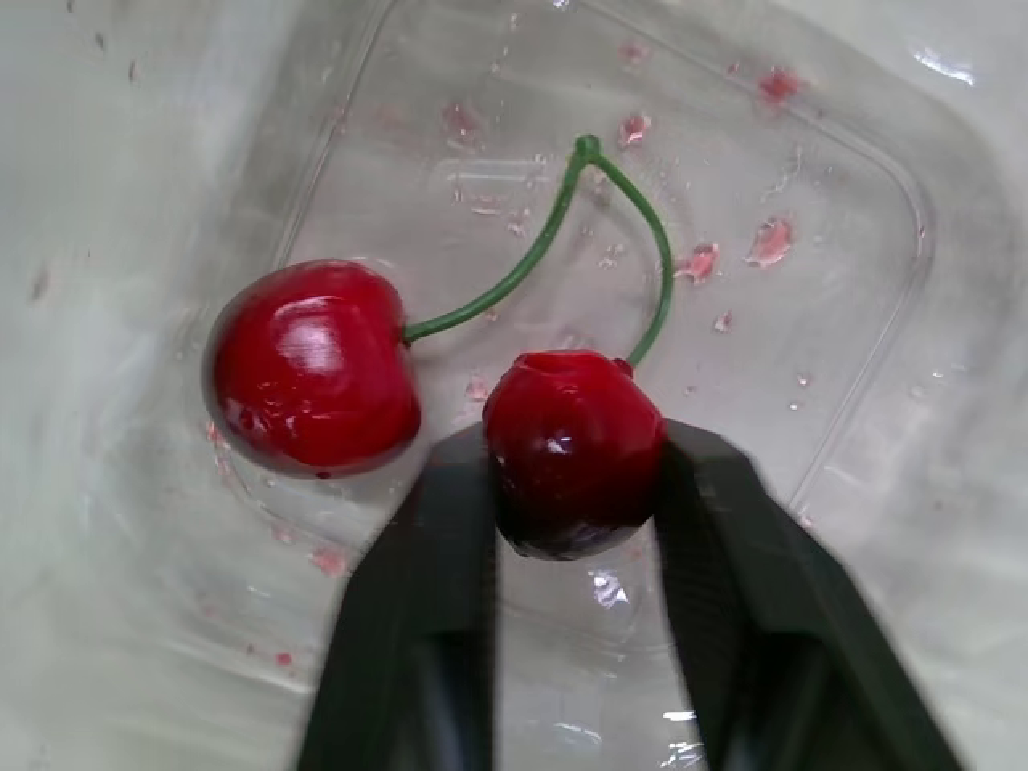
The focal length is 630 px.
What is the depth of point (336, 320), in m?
0.090
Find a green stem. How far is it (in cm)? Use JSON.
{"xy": [587, 153], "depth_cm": 10.0}
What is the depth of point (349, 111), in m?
0.097
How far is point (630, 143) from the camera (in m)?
0.100
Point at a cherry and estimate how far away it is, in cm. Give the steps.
Pixel: (309, 386)
Edge pixels: (288, 267), (325, 478)
Size in pixels = √((325 - 288)² + (478 - 267)²) = 214 px
Physical size ≈ 3.2 cm
Distance = focal length · physical size / size in pixels = 630 · 3.2 / 214 = 9.4 cm
